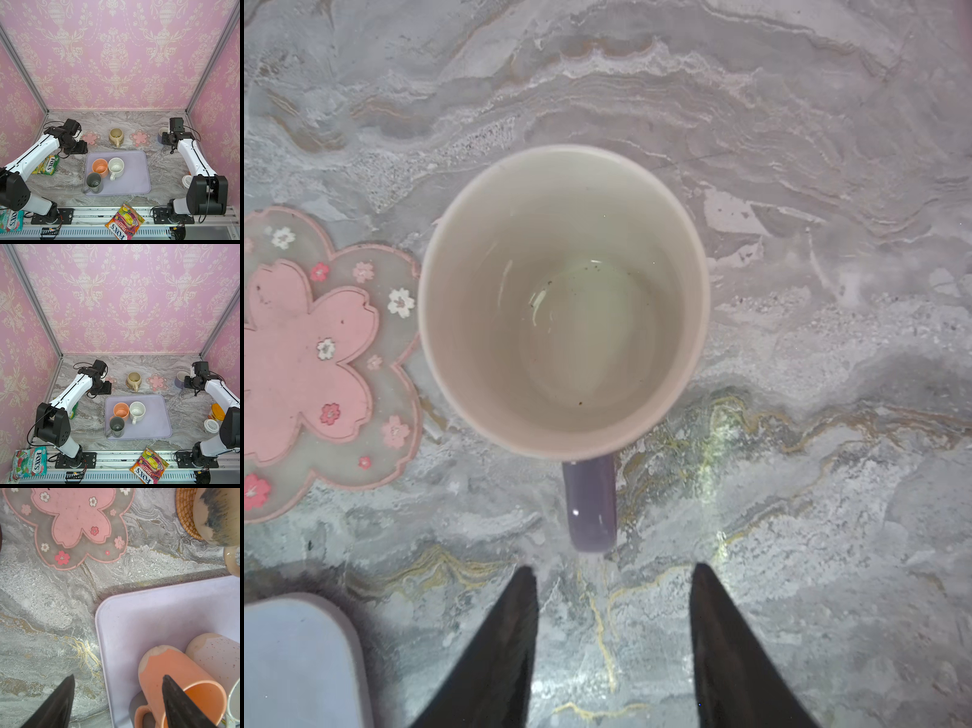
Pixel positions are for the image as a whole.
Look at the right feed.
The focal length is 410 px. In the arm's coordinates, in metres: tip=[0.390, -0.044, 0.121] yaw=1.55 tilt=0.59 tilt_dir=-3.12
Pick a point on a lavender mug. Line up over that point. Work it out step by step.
Lavender mug: pixel (563, 297)
Going straight down, the gripper lands at: (613, 541)
Gap right in the picture ≈ -0.028 m
Gap up in the picture ≈ 0.093 m
Picture right, in the arm's axes = (cos(yaw), sin(yaw)) = (cos(1.55), sin(1.55)) = (0.021, 1.000)
Picture up, in the arm's axes = (-sin(yaw), cos(yaw)) = (-1.000, 0.021)
Move = gap right · picture right + gap up · picture up = -0.028 · (0.021, 1.000) + 0.093 · (-1.000, 0.021) = (-0.094, -0.026) m
New position = tip + move = (0.390, -0.044) + (-0.094, -0.026) = (0.296, -0.070) m
Distance to move = √((-0.094)² + (-0.026)²) = 0.098 m
Lined up already (within 0.02 m)? 0.098 ≥ 0.02, so no
